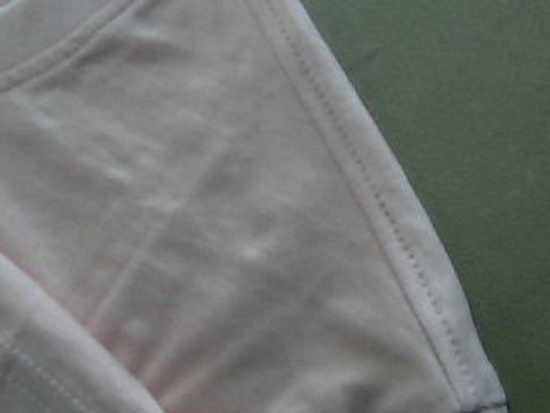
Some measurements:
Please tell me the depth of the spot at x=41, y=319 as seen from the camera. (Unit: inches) 7.1
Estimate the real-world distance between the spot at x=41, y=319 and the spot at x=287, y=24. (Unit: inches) 3.5
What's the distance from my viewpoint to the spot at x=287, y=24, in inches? 7.2
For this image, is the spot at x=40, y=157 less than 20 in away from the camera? yes
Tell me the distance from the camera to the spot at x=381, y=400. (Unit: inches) 6.5
